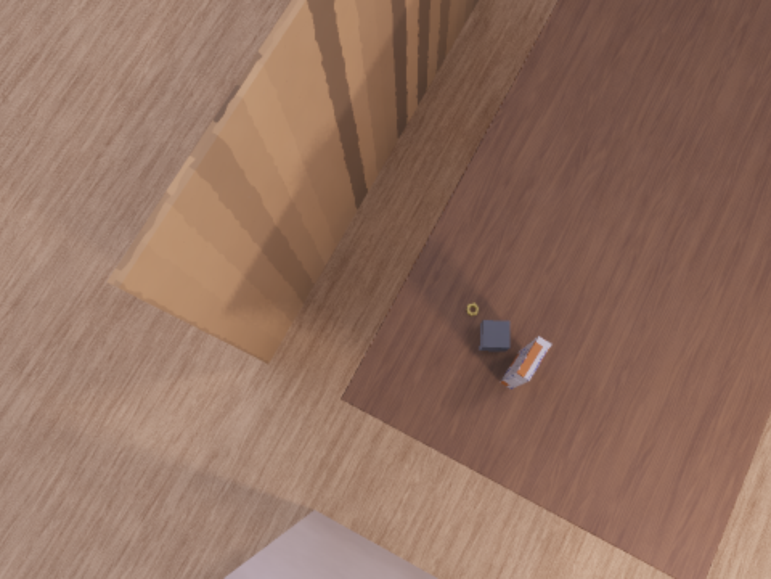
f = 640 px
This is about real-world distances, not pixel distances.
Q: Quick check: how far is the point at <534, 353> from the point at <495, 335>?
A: about 14.3 cm
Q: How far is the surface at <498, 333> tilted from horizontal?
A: about 0 degrees
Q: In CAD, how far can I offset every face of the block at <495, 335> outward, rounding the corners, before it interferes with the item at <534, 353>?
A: about 1.9 cm
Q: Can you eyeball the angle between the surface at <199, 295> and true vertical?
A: about 0 degrees
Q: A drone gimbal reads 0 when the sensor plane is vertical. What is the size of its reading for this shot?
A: about 77 degrees
